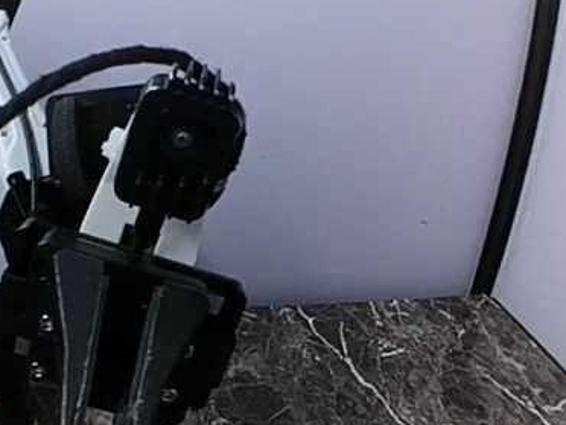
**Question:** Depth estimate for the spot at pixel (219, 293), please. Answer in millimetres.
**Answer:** Roughly 219 millimetres

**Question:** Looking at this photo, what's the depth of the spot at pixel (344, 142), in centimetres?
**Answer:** Roughly 75.6 centimetres

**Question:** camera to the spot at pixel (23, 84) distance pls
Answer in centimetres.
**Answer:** Roughly 38.4 centimetres

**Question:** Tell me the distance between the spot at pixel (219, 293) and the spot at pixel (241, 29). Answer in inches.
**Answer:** Roughly 20.3 inches

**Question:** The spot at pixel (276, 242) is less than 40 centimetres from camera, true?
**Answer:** No

